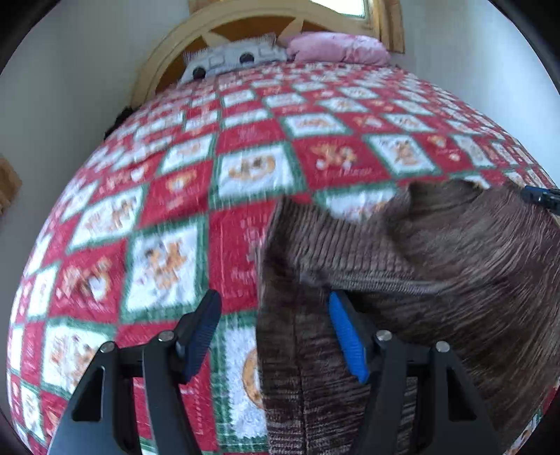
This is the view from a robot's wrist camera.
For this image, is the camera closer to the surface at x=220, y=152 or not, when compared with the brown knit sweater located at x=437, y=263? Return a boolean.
False
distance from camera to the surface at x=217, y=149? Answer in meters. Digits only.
0.260
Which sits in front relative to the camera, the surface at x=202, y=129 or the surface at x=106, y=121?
surface at x=202, y=129
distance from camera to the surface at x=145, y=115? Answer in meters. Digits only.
0.573
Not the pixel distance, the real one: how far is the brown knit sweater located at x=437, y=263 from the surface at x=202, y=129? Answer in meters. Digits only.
0.392
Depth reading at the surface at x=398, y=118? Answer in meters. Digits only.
0.296
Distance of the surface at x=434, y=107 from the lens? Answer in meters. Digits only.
0.360
